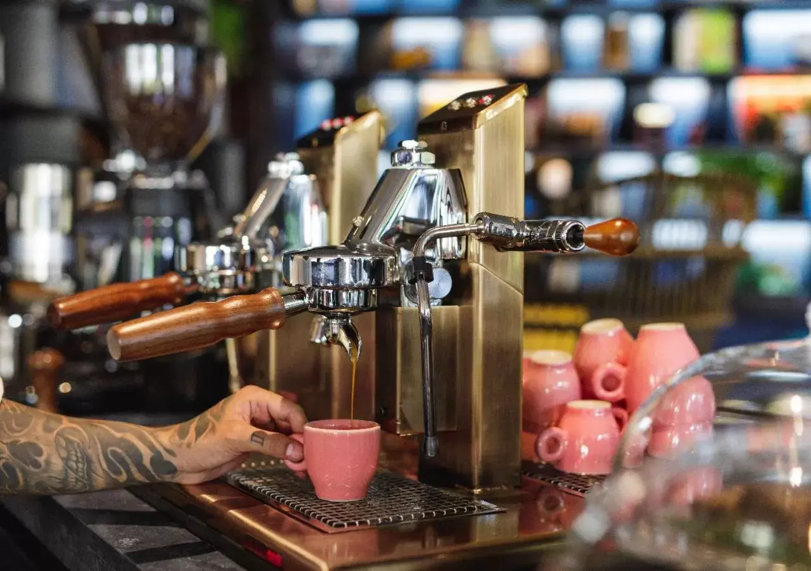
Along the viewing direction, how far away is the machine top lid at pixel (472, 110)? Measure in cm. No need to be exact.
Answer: 154
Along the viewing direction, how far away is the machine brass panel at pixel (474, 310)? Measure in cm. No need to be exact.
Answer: 152
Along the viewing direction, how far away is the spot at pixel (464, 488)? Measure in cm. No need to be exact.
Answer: 153
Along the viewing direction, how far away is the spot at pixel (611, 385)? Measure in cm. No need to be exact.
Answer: 166
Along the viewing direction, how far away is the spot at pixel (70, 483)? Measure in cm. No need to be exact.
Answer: 157
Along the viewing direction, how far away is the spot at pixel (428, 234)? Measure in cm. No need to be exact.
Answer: 146
